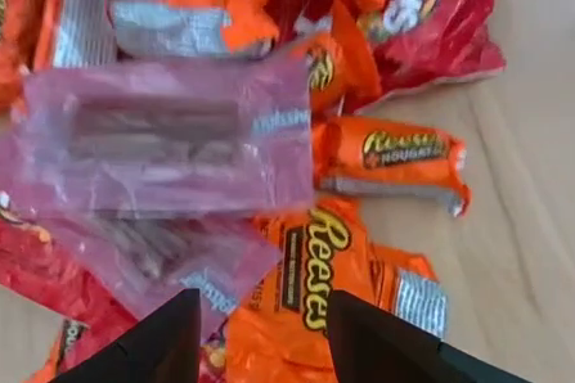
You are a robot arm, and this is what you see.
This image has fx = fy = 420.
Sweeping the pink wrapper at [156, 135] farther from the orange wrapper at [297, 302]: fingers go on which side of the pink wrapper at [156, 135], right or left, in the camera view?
right
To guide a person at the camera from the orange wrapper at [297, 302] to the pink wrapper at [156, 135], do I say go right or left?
left
